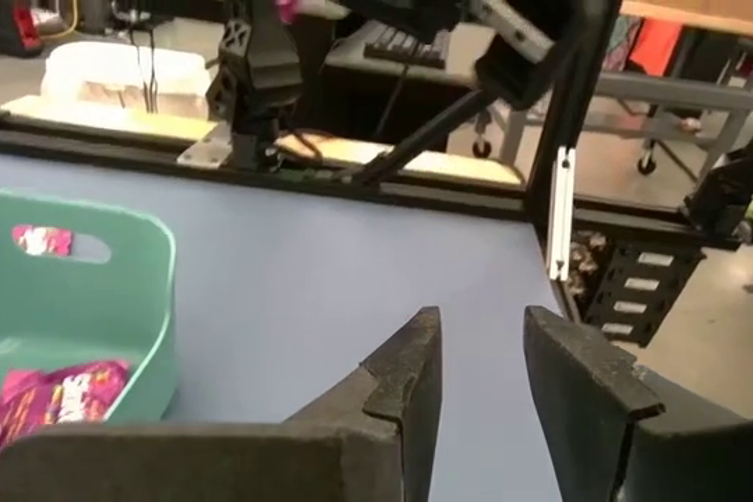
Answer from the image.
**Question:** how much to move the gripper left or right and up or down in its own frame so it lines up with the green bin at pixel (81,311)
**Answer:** left 10.3 inches, then down 3.5 inches

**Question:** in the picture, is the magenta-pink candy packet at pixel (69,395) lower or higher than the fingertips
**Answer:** lower

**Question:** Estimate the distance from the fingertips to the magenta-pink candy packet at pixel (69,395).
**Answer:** about 12.4 inches

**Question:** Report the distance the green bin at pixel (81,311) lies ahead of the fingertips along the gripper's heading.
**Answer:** about 7.3 inches

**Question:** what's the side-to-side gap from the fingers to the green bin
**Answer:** left 10.3 inches

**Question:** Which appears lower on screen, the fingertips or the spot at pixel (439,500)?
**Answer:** the spot at pixel (439,500)

